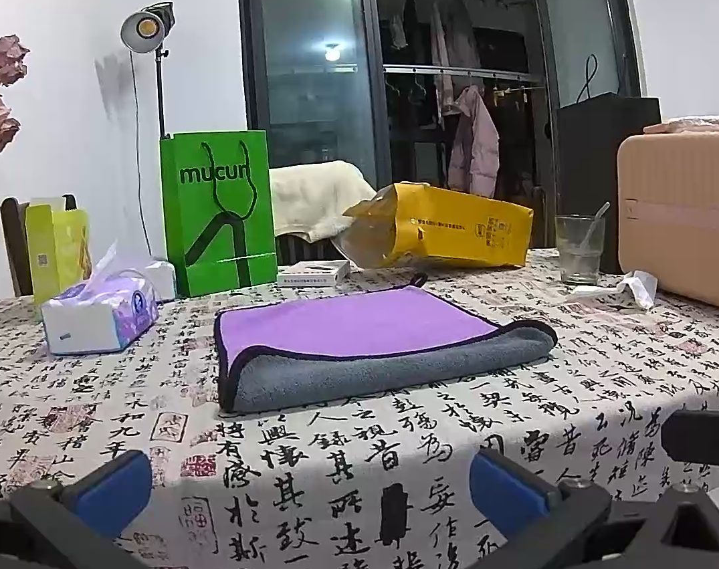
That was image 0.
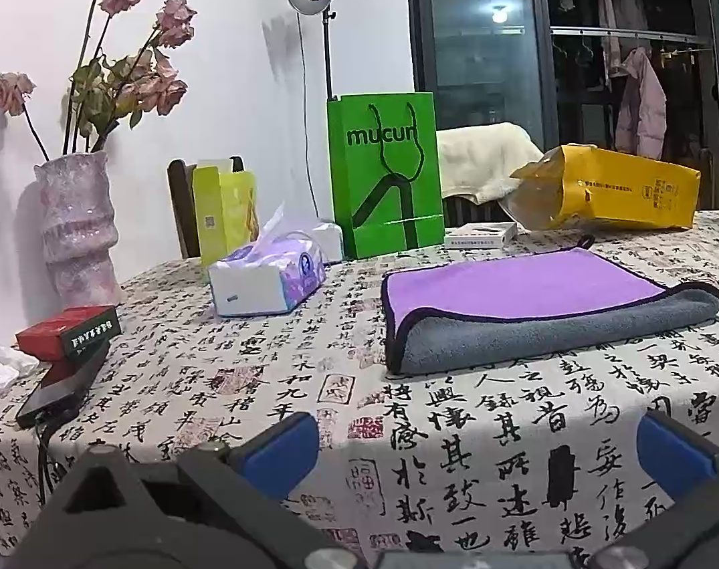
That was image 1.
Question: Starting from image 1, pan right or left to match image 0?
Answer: Right.

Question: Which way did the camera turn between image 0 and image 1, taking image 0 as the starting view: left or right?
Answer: Left.

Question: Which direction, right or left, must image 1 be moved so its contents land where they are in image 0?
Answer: Left.

